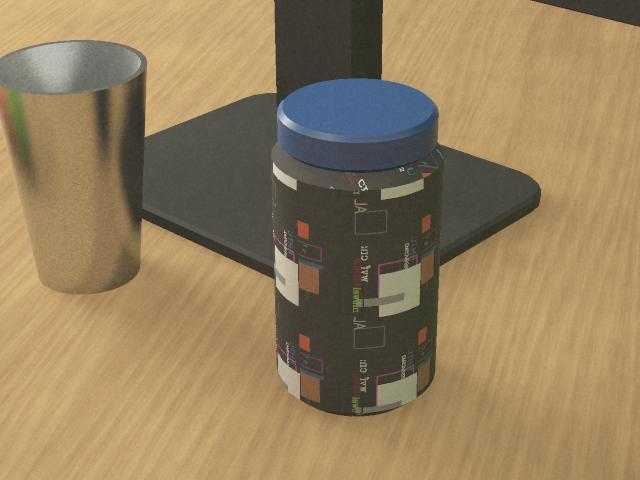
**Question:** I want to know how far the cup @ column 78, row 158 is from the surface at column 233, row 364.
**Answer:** 117 mm

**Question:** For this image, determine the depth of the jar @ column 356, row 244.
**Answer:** 500 mm

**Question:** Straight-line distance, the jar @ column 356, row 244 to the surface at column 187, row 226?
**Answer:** 196 mm

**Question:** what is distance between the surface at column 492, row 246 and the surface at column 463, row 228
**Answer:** 18 mm

